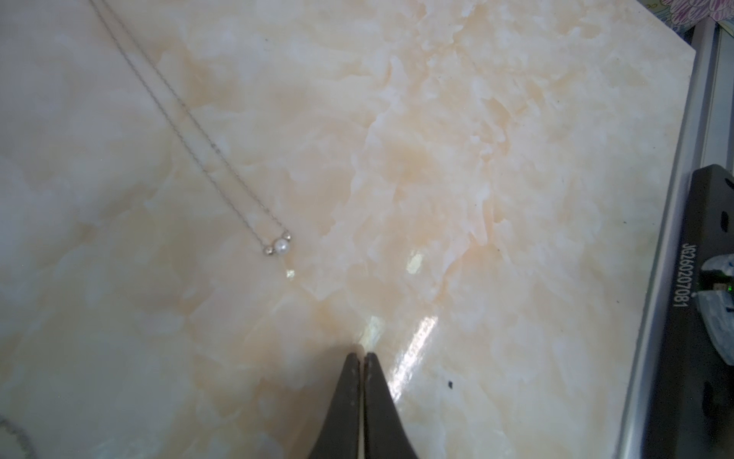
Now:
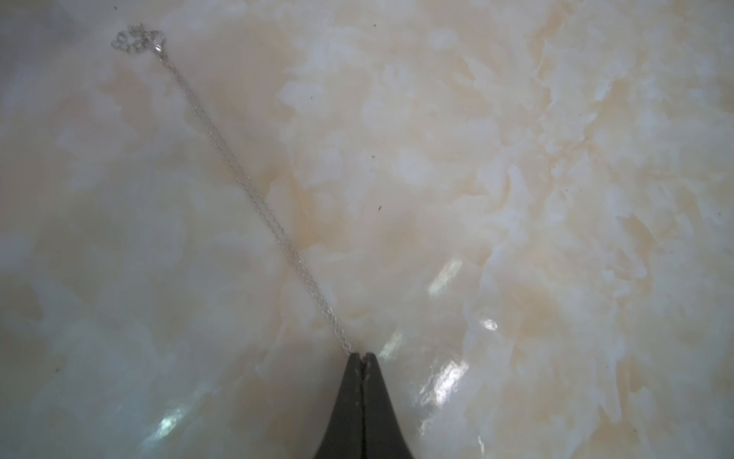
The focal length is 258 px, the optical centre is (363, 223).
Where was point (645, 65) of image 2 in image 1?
out of view
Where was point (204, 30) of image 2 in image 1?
out of view
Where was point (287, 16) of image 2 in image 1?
out of view
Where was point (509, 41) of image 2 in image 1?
out of view
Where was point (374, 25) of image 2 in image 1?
out of view
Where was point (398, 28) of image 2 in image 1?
out of view
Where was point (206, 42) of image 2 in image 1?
out of view
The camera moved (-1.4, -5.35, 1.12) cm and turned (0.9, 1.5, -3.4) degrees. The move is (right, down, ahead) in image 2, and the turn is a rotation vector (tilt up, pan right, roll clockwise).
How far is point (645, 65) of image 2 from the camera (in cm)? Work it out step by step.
Match in image 1: out of view, so can't triangulate
Estimated depth ~ 14.6 cm
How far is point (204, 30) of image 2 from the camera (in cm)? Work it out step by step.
Match in image 1: out of view, so can't triangulate
Estimated depth ~ 12.2 cm
